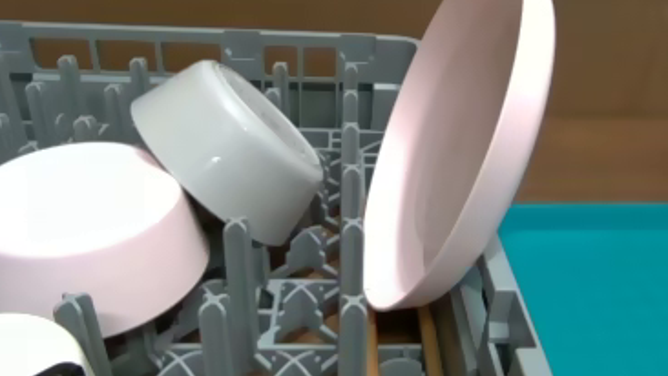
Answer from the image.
<question>What is the depth value of the surface at (x=617, y=137)?</question>
<answer>Estimated at 55.5 cm.</answer>
<question>Camera-to-surface at (x=207, y=314) range?</question>
<answer>Somewhere near 21.3 cm.</answer>
<question>Is the camera closer to the surface at (x=667, y=185) than to the surface at (x=517, y=292)?</question>
<answer>No.</answer>
<question>The surface at (x=471, y=250) is it farther from camera than the surface at (x=429, y=325)?</question>
<answer>No.</answer>
<question>For this image, determine the depth of the surface at (x=258, y=234).</question>
<answer>Roughly 31.5 cm from the viewpoint.</answer>
